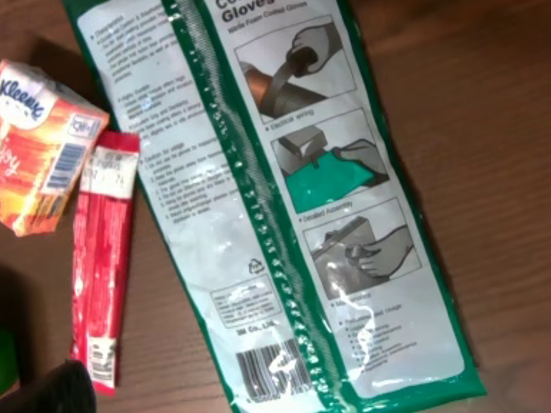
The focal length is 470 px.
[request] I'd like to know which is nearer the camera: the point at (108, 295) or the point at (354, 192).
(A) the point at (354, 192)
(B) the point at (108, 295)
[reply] (A) the point at (354, 192)
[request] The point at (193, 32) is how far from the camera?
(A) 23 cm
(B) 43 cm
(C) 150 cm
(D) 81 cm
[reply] (A) 23 cm
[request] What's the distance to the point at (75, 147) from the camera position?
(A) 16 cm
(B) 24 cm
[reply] (B) 24 cm
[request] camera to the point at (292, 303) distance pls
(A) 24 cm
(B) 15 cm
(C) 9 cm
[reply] (A) 24 cm
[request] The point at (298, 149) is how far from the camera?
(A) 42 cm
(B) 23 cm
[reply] (B) 23 cm
